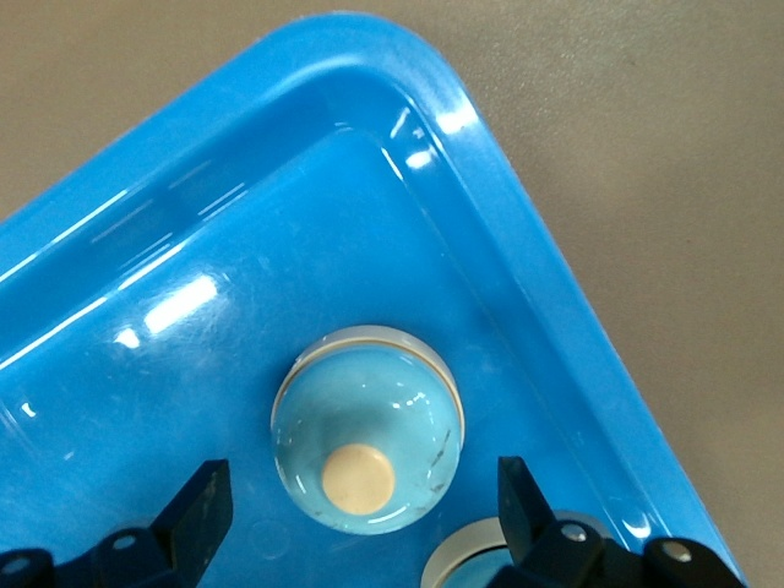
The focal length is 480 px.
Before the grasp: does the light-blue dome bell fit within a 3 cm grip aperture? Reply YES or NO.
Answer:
NO
